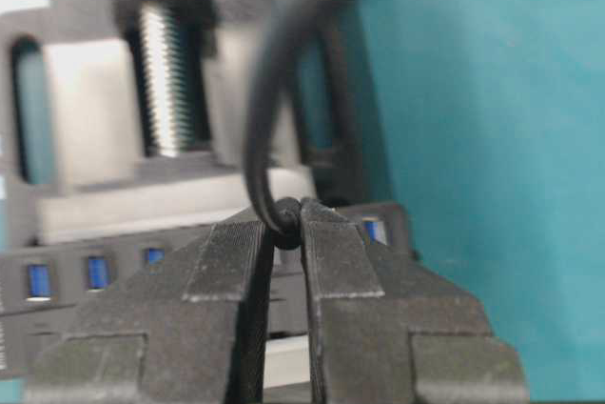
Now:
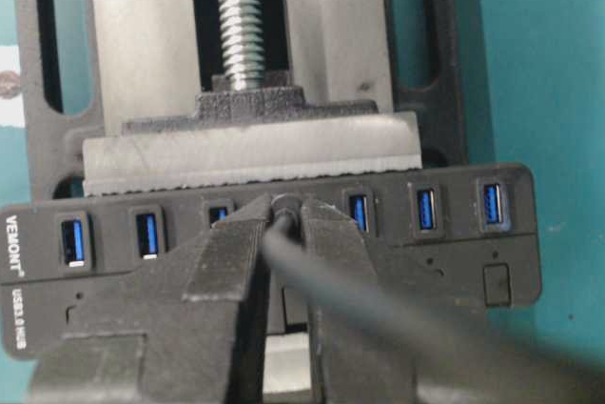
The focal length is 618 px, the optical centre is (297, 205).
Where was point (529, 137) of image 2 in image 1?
[422, 183]
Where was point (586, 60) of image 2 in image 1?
[464, 119]
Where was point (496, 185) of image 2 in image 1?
[373, 213]
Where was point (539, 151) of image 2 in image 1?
[432, 194]
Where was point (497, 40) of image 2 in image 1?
[389, 107]
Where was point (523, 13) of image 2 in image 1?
[409, 85]
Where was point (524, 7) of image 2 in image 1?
[410, 80]
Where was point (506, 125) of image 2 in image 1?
[403, 174]
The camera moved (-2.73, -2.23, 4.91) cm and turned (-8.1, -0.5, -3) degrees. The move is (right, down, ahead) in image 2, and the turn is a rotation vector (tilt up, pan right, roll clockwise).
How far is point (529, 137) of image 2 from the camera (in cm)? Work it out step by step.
Match in image 1: (422, 183)
Lens distortion: small
Without the rotation = (422, 183) rotated by (8.1, 0.5, 3) degrees = (433, 101)
Shift in x = 433 - 529 = -96 px
Pixels from centre = 433 - 297 = 136 px
Depth = (focal length × move right - pixels from centre × move ahead) / shift = (618 × (-2.73) - 136 × 4.91) / (-96) = (-1687.14 - 667.76) / (-96) = -2354.9 / (-96) = 24.5 cm
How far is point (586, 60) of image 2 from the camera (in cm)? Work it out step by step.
Match in image 1: (464, 119)
Lens distortion: small
Without the rotation = (464, 119) rotated by (8.1, 0.5, 3) degrees = (482, 37)
Shift in x = 482 - 586 = -104 px
Pixels from centre = 482 - 297 = 185 px
Depth = (focal length × move right - pixels from centre × move ahead) / shift = (618 × (-2.73) - 185 × 4.91) / (-104) = (-1687.14 - 908.35) / (-104) = -2595.49 / (-104) = 25.0 cm
